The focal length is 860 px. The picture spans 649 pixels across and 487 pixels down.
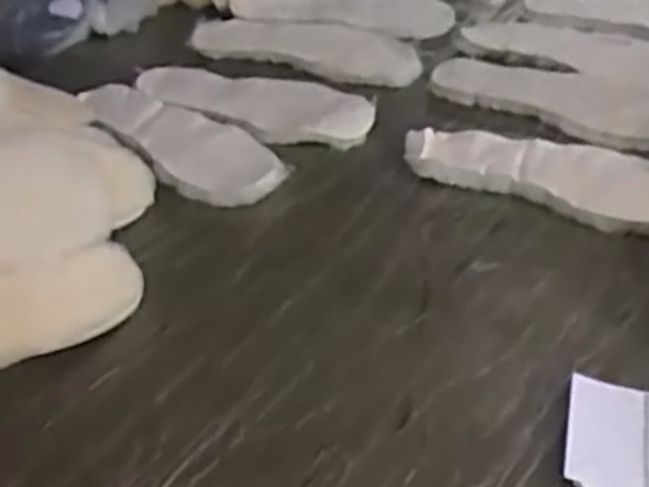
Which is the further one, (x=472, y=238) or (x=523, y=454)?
(x=472, y=238)

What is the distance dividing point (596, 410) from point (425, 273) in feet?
0.604

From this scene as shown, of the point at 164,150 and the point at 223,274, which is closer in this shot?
the point at 223,274

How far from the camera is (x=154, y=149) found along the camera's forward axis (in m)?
0.843

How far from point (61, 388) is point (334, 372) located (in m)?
0.197

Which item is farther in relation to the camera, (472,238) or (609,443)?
(472,238)

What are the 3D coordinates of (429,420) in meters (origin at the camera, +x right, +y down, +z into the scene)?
(0.072, 0.121, 0.587)

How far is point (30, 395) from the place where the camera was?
0.618 m

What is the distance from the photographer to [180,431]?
0.590 meters

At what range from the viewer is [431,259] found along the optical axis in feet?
2.346

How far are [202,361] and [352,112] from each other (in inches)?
13.14

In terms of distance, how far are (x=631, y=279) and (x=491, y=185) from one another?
0.518ft

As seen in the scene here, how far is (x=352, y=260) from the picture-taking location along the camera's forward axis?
2.365 ft

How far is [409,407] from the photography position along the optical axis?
59.3 cm

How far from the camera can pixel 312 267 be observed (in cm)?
71.3

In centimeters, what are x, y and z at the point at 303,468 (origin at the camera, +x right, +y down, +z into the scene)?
(-1.4, 14.6, 55.9)

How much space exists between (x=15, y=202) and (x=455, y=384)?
13.50 inches

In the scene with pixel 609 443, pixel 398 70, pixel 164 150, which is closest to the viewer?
pixel 609 443

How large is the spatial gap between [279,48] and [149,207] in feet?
0.883

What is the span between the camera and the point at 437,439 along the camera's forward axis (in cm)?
57.5

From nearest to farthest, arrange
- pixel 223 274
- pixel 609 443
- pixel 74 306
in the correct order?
pixel 609 443, pixel 74 306, pixel 223 274

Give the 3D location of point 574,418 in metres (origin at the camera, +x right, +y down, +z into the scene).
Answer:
(0.166, 0.117, 0.568)

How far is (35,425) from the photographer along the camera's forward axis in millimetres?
599
